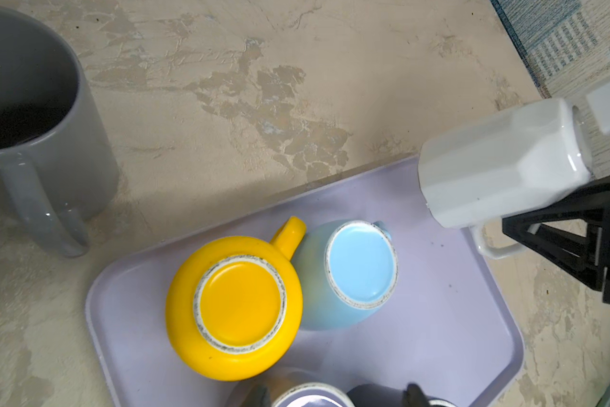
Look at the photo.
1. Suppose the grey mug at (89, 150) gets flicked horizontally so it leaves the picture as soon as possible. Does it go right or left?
left
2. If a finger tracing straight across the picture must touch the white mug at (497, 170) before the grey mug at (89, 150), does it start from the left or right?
right
